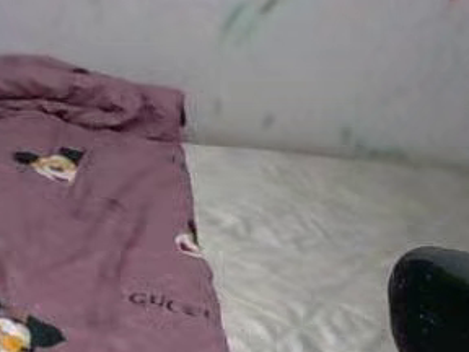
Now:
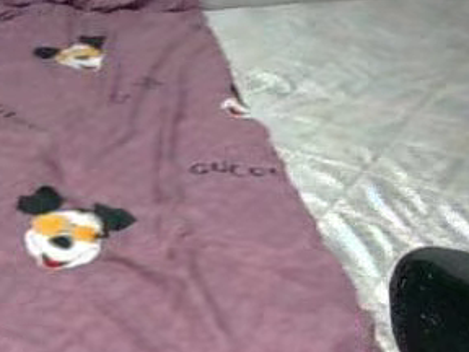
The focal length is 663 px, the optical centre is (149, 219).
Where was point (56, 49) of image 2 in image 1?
[35, 156]
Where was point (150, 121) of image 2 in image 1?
[104, 243]
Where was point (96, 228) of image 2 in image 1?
[24, 341]
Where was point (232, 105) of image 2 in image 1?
[184, 240]
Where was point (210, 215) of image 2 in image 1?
[135, 348]
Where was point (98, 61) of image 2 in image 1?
[71, 174]
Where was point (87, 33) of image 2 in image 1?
[68, 146]
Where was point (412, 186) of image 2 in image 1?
[337, 350]
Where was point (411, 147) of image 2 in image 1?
[346, 311]
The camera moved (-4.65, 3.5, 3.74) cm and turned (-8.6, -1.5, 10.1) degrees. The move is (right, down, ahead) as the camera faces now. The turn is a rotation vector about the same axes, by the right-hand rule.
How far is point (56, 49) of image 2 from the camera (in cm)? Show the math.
Match in image 1: (35, 156)
Lens distortion: small
With the camera's turn undone = (35, 156) rotated by (8.6, 1.5, -10.1) degrees = (32, 75)
Disparity in y = 75 - 49 = 26 px
Pixels from centre = 75 - 219 = -144 px
Depth = (focal length · move down - pixels from centre · move ahead) / disparity = (663 · 3.5 - (-144) · 3.74) / 26 = (2320.5 - (-538.56)) / 26 = 2859.06 / 26 = 110.0 cm
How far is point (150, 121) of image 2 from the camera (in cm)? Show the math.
Match in image 1: (104, 243)
Lens distortion: small
With the camera's turn undone = (104, 243) rotated by (8.6, 1.5, -10.1) degrees = (117, 150)
Disparity in x = 117 - 150 = -33 px
Pixels from centre = 117 - 149 = -32 px
Depth = (focal length · move right - pixels from centre · move ahead) / disparity = (663 · (-4.65) - (-32) · 3.74) / (-33) = (-3082.95 - (-119.68)) / (-33) = -2963.27 / (-33) = 89.8 cm
